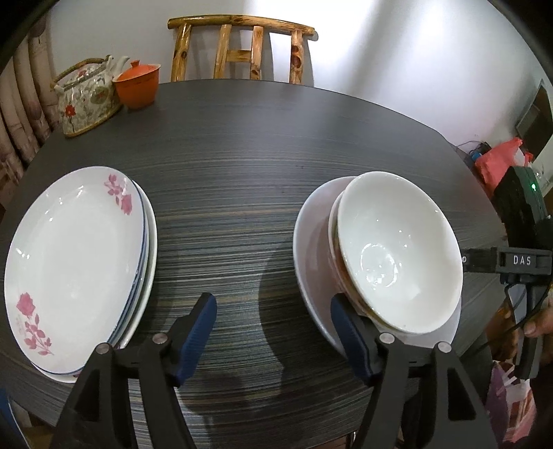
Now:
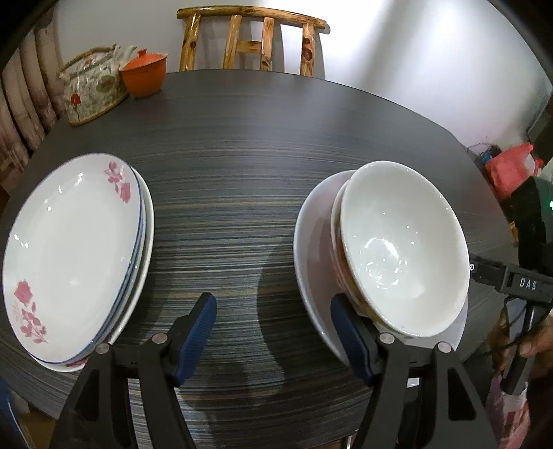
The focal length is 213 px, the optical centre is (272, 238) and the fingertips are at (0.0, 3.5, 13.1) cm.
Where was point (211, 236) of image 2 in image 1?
[211, 245]
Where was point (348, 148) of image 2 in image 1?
[340, 154]
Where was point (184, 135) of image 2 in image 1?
[179, 147]
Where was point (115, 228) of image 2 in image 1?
[118, 240]
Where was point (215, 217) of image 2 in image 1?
[214, 227]
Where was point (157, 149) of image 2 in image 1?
[153, 161]
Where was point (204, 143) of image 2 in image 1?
[199, 154]
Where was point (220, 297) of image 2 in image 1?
[222, 303]
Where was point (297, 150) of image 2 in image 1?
[289, 158]
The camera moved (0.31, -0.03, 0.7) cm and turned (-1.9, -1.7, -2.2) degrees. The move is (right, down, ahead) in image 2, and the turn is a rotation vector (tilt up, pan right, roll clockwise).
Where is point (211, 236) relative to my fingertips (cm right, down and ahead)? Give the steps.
In image 1: (211, 245)
Lens distortion: small
Corrected for the turn = (211, 245) rotated by (1.9, 1.7, 2.2) degrees = (218, 236)
Shift in x = 218 - 211 = 7 px, too small to triangulate
Estimated depth ≈ 16.2 cm
Right of the camera ≈ -4.8 cm
Down from the camera ≈ -0.1 cm
From the fingertips = (right, down, depth) - fingertips = (-4.8, -0.1, 16.2) - (0.0, 3.5, 13.1) = (-4.8, -3.6, 3.1) cm
Between the fingers? no
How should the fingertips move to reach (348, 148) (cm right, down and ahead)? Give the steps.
In image 1: (340, 154)
Lens distortion: too large to triangulate
Estimated depth ≈ 25.4 cm
Right of the camera ≈ 10.2 cm
Down from the camera ≈ -12.1 cm
From the fingertips = (right, down, depth) - fingertips = (10.2, -12.1, 25.4) - (0.0, 3.5, 13.1) = (10.2, -15.6, 12.3) cm
Between the fingers? no
